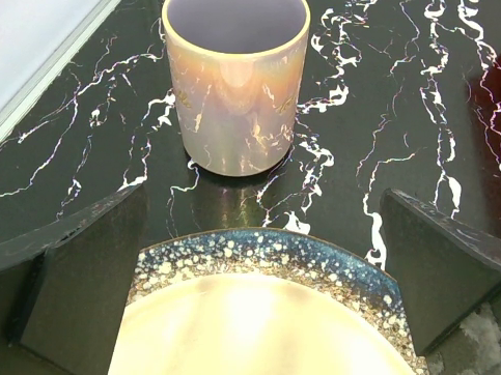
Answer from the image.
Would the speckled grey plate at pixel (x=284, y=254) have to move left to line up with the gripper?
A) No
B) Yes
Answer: B
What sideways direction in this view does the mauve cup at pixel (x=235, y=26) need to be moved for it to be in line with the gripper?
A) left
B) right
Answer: B
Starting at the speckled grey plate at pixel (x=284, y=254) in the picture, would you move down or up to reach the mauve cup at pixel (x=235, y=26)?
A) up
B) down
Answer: A
